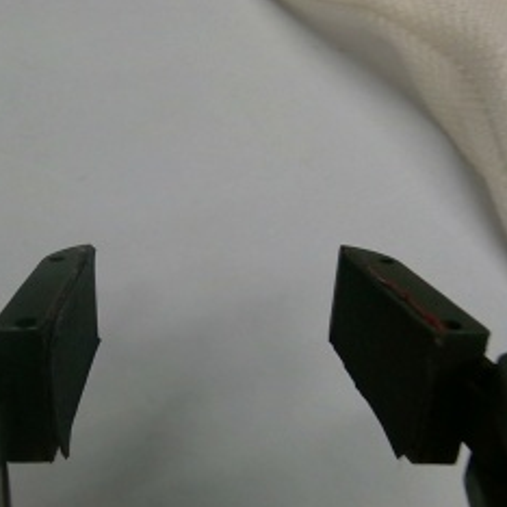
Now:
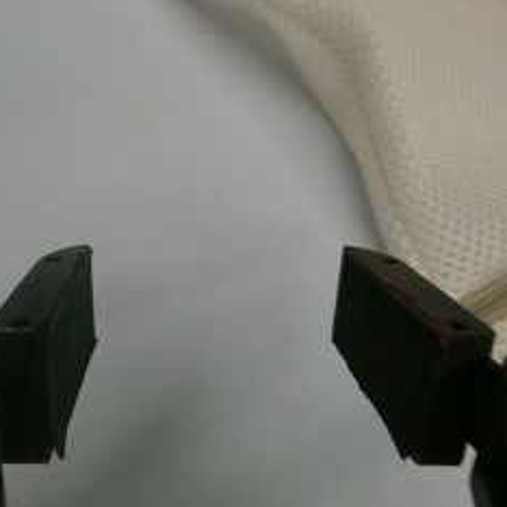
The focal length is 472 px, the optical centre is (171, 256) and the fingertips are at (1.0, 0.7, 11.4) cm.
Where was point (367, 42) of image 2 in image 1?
[492, 53]
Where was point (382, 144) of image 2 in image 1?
out of view
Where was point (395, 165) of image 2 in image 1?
out of view
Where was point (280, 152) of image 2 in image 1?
[398, 152]
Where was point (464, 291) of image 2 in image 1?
out of view
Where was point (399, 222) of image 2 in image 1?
out of view
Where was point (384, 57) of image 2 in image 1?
out of view
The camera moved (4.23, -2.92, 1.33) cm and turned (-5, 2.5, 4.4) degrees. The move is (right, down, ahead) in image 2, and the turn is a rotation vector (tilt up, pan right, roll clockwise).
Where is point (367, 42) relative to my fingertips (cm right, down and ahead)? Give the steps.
In image 1: (492, 53)
Lens distortion: small
Corrected for the turn = (492, 53) rotated by (5, -2.5, -4.4) degrees = (458, -15)
Shift in x = 458 − 367 = 91 px
Pixels from centre = 458 − 171 = 287 px
Depth = (focal length × move right − pixels from centre × move ahead) / shift = (472 × 4.23 − 287 × 1.33) / 91 = (1996.56 − 381.71) / 91 = 1614.85 / 91 = 17.7 cm
Right of the camera = (x − centre x) × depth / focal length = (367 − 171) × 17.7 / 472 = 7.3 cm
Down from the camera = (y − centre y) × depth / focal length = (42 − 256) × 17.7 / 472 = -8.0 cm
Offset = (right, down, depth) − fingertips = (7.3, -8.0, 17.7) − (1.0, 0.7, 11.4) = (6.3, -8.7, 6.3) cm
Between the fingers? no
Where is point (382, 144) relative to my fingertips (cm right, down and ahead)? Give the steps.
In image 1: out of view, so can't triangulate
Estimated depth ≈ 17.5 cm
Right of the camera = (x − centre x) × depth / focal length = (382 − 171) × 17.5 / 472 = 7.8 cm
Down from the camera = (y − centre y) × depth / focal length = (144 − 256) × 17.5 / 472 = -4.2 cm
Offset = (right, down, depth) − fingertips = (7.8, -4.2, 17.5) − (1.0, 0.7, 11.4) = (6.8, -4.9, 6.1) cm
Between the fingers? no
